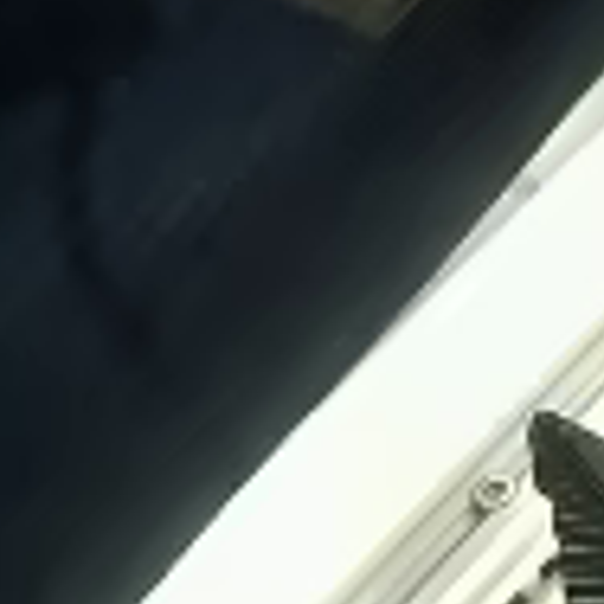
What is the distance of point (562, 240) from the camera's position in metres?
0.356

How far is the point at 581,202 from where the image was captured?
356mm

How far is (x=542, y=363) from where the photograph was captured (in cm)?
36.5

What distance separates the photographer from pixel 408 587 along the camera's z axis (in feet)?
1.175

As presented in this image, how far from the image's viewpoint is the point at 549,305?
361 millimetres

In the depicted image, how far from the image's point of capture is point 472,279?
340mm

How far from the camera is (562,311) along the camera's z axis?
0.364m
